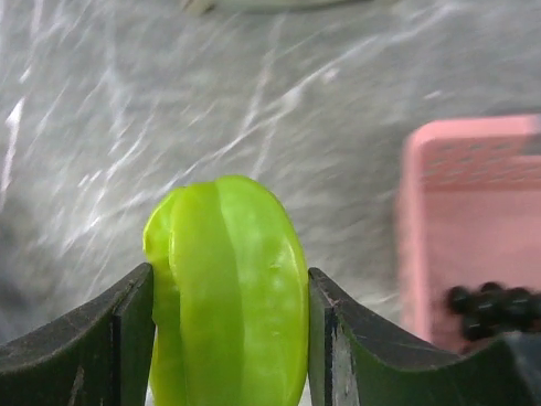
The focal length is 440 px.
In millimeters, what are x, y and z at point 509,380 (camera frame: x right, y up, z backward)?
(22, -17, -41)

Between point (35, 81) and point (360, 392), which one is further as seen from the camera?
point (35, 81)

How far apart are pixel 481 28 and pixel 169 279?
0.320m

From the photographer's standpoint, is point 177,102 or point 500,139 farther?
point 177,102

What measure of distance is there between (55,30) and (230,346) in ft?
1.188

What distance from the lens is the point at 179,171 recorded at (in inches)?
13.01

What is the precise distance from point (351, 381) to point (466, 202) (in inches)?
9.82

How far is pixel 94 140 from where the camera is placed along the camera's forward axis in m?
0.344

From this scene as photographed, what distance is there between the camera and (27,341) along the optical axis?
8.0cm

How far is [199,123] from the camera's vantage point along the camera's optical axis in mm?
340

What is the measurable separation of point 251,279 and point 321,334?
0.098 ft

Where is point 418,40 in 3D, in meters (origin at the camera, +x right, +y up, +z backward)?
(0.113, 0.124, -0.341)

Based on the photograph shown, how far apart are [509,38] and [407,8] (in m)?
0.078

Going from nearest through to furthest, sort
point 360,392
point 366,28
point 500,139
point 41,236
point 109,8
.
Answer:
point 360,392 < point 500,139 < point 41,236 < point 366,28 < point 109,8

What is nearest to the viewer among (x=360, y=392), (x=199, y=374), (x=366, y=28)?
(x=360, y=392)

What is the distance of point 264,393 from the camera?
0.128 metres

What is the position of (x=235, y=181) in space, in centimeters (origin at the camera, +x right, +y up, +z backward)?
(-1.2, 0.7, -15.3)

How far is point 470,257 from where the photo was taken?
11.47 inches

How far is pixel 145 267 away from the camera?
136 millimetres

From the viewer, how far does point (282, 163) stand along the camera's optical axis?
1.065ft

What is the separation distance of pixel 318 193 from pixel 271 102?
8.2 cm

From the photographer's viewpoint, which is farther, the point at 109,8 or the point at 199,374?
the point at 109,8

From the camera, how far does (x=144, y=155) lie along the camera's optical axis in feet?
1.105
